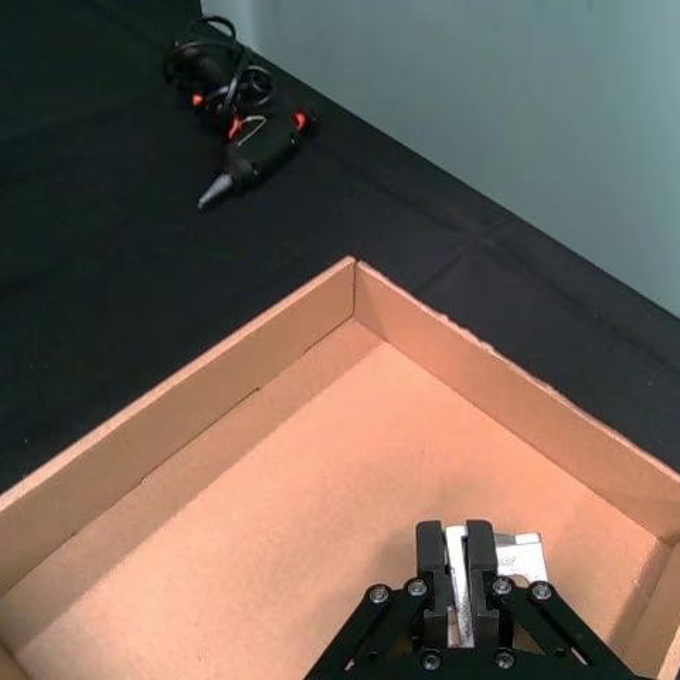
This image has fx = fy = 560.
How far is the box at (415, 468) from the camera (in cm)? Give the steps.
True size ≈ 23.3 cm
Opposite edges: (36, 470), (667, 468)
Size in pixels = √((667 - 36)² + (470 - 468)²) = 631 px
Depth = focal length × true size / size in pixels = 560 × 23.3 / 631 = 20.7 cm
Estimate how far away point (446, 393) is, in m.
0.278
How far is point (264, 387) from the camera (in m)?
0.265
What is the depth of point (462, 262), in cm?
34.0
